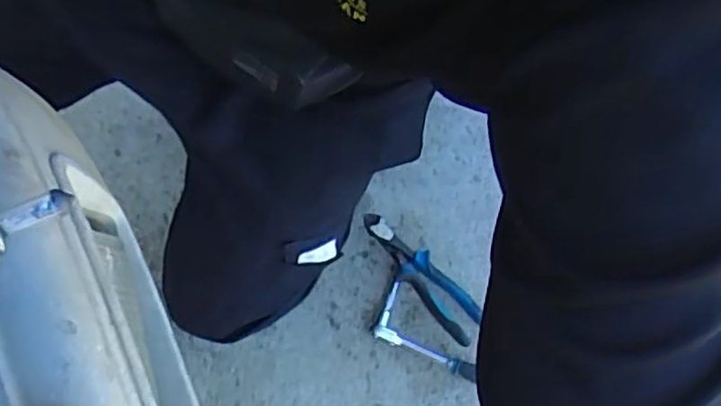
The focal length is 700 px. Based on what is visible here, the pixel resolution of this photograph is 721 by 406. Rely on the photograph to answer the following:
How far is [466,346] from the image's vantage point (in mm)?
872

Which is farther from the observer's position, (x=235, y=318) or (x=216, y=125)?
(x=235, y=318)

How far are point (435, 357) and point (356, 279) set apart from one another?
140mm

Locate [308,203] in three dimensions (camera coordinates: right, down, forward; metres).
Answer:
(-0.051, 0.000, 0.691)

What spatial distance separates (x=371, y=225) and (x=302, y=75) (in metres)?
0.325

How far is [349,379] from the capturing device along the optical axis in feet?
2.885

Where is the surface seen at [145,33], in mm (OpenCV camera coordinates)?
(-198, -156, 645)

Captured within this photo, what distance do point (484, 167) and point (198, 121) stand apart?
41.9 cm

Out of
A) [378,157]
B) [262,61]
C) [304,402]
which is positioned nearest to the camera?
[262,61]

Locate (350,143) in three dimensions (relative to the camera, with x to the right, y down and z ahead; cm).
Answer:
(-1.0, -5.7, 66.3)

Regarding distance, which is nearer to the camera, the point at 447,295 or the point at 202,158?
the point at 202,158

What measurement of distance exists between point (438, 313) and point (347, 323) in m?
0.117

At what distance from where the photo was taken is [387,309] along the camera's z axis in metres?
0.890

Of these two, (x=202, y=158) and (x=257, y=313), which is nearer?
(x=202, y=158)

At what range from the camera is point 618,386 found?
0.201m

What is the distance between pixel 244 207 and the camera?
27.57 inches

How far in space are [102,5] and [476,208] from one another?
51.8 centimetres

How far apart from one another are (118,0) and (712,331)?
1.919ft

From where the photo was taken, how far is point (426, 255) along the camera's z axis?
2.924ft

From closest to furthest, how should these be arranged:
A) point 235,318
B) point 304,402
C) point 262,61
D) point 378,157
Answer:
point 262,61 → point 378,157 → point 235,318 → point 304,402

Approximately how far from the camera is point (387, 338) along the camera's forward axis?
2.858 feet

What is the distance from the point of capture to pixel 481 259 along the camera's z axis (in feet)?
2.956

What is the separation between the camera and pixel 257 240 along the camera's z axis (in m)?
0.719
